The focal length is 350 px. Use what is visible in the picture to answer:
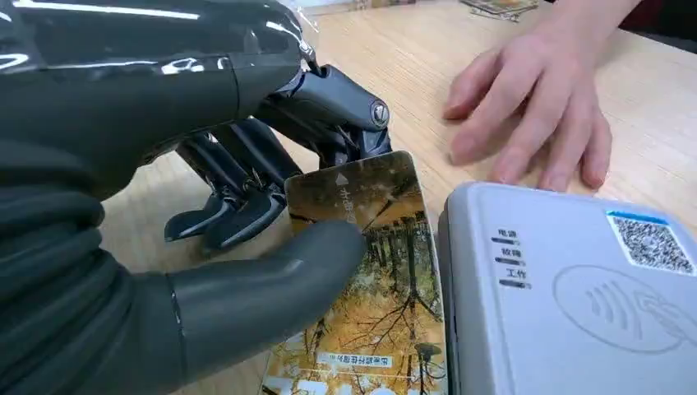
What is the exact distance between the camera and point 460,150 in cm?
20.5

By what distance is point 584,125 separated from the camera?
0.20 metres

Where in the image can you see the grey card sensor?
(574, 304)

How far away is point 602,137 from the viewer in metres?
0.20
